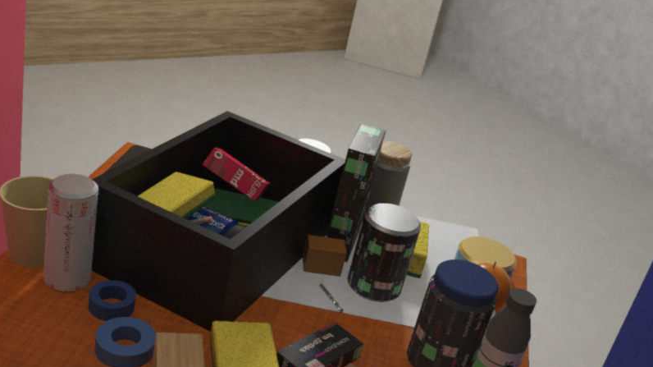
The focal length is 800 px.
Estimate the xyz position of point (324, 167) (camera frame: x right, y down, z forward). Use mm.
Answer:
(-3, -23, 1121)

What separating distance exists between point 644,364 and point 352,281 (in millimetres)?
428

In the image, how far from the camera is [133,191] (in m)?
0.999

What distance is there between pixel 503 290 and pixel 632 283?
71.61 inches

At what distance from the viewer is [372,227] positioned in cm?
100.0

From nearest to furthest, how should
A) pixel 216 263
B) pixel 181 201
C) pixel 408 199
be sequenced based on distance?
1. pixel 216 263
2. pixel 181 201
3. pixel 408 199

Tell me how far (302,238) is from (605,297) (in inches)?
69.98

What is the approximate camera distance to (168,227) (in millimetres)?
897

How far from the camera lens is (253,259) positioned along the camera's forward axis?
929 mm

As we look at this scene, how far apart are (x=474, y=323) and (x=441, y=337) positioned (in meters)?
0.041

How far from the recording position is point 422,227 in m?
1.161

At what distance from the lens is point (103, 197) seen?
0.925 meters

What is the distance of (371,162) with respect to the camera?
1037 mm

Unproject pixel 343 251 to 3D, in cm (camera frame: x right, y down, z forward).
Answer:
(2.2, 9.0, 106.0)

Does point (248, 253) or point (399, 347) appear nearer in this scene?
point (248, 253)

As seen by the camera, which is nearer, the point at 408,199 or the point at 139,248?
the point at 139,248

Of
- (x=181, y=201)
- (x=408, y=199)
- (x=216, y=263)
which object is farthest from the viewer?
(x=408, y=199)

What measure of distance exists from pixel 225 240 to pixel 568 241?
2190 mm

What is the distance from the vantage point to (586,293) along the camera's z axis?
8.393 ft

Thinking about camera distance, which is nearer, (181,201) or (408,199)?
(181,201)

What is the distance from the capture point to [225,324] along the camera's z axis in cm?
90.6

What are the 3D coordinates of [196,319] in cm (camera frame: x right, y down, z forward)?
(-15.0, 15.7, 92.9)

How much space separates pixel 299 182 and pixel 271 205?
5.9 centimetres
